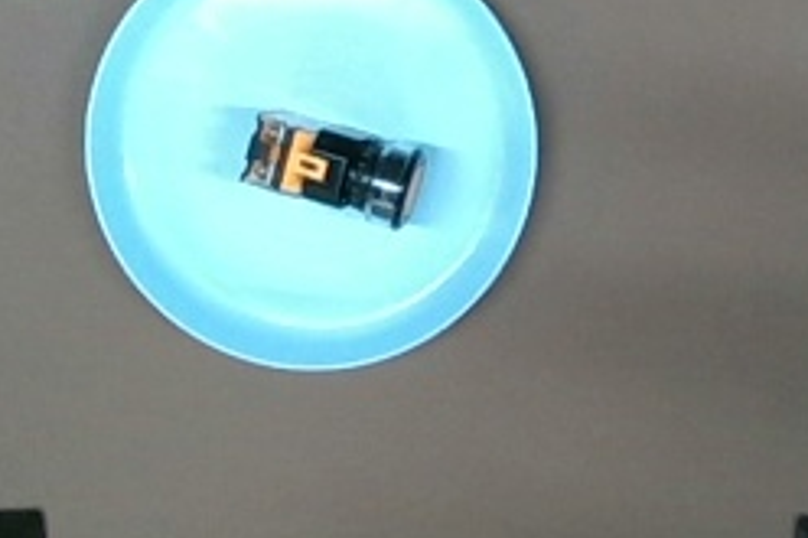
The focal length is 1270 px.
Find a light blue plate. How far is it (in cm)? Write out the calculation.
Location: (327, 21)
Edge pixels: (86, 146), (535, 146)
Size in the image = 535 - 86 = 449 px
True size ≈ 18.7 cm
Depth = focal length · true size / size in the image = 1270 · 18.7 / 449 = 52.9 cm
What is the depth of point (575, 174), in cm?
53.9
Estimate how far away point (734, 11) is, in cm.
53.2
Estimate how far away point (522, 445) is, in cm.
54.9
